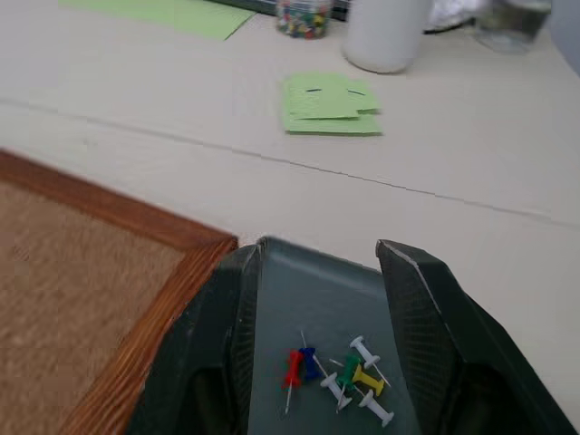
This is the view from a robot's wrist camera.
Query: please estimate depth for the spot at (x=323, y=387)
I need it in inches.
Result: 6.2 inches
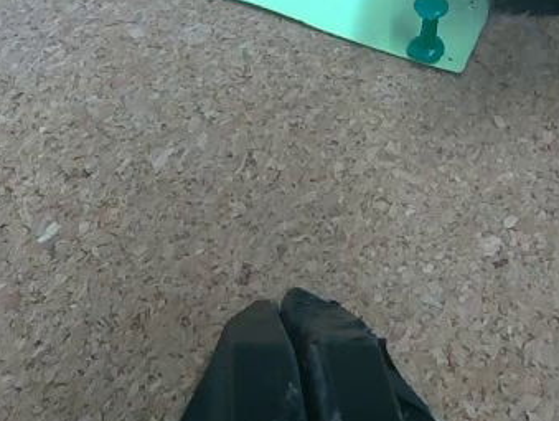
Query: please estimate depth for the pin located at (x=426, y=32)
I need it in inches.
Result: 5.6 inches
